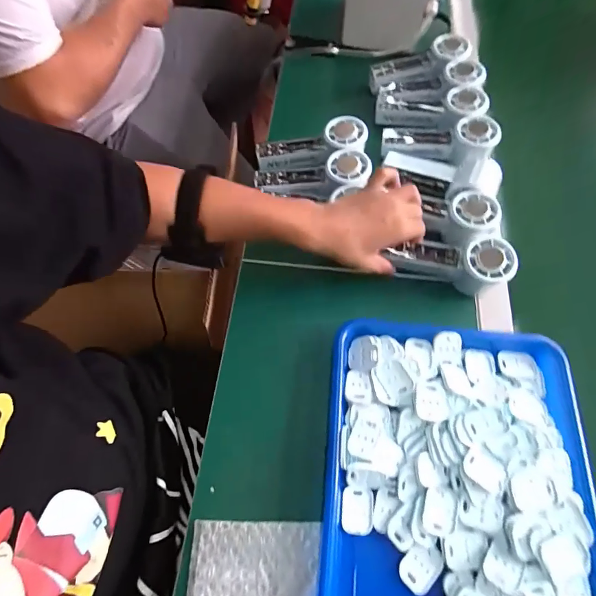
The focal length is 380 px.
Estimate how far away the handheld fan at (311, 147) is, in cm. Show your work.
Endpoints: (257, 162), (367, 127)
Physical span: about 16.2 cm
Span in pixels = sqrt((367 - 257)^2 + (162 - 127)^2) = 115 px
Distance = focal length * physical span / span in pixels = 380 * 16.2 / 115 = 53.5 cm
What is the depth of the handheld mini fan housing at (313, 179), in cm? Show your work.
Endpoints: (256, 188), (368, 157)
Physical span: about 15.6 cm
Span in pixels = sqrt((368 - 256)^2 + (188 - 157)^2) = 116 px
Distance = focal length * physical span / span in pixels = 380 * 15.6 / 116 = 51.1 cm
